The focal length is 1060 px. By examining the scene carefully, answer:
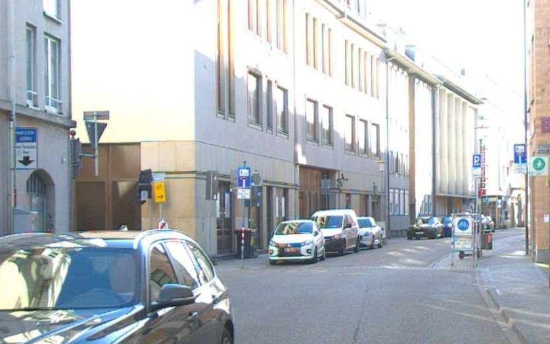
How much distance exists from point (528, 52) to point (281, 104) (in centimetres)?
1367

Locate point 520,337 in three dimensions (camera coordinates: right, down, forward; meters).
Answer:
(3.30, 2.14, 14.05)

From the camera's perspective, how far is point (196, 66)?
3604 cm

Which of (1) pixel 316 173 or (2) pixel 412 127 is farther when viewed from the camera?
(2) pixel 412 127

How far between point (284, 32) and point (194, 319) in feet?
136

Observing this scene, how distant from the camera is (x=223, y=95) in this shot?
1544 inches

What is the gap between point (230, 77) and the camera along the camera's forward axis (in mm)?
40315

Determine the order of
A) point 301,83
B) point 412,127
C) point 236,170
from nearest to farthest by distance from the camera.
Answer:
point 236,170
point 301,83
point 412,127

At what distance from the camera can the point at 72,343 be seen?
20.2 ft

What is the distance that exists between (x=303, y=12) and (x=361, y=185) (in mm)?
14313

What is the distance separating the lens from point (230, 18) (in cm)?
4064

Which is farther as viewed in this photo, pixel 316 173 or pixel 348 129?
pixel 348 129

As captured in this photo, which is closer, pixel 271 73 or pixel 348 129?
pixel 271 73

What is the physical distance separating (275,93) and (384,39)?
79.0 feet

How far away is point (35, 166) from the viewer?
20060 millimetres

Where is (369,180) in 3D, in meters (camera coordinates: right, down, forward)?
(5.80, 0.49, 65.18)

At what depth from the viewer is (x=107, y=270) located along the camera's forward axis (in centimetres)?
945

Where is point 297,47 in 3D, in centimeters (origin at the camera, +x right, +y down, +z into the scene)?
(108, -566, 5096)

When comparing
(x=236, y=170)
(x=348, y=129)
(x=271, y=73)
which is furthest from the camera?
(x=348, y=129)

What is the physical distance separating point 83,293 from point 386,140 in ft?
202

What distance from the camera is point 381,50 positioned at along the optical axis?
68688 mm

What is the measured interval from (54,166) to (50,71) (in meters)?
1.93

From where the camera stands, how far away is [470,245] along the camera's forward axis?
34266mm
